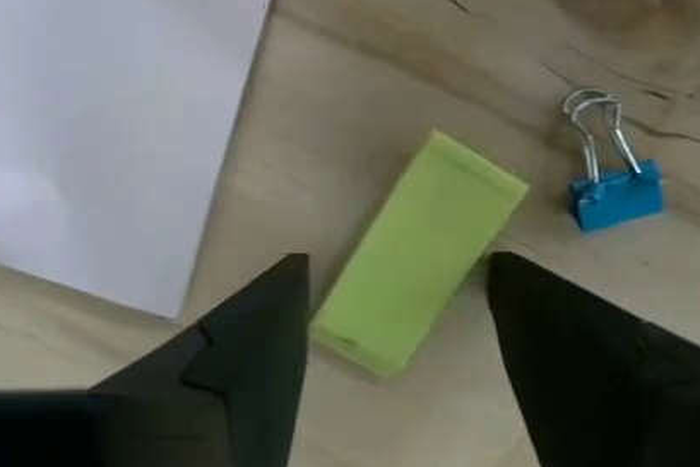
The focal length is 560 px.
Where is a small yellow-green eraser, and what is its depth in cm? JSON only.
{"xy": [456, 195], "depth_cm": 9.9}
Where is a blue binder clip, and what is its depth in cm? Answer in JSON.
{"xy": [618, 195], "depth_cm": 9.8}
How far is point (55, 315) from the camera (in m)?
0.11
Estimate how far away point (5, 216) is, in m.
0.10
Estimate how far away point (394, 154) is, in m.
0.10
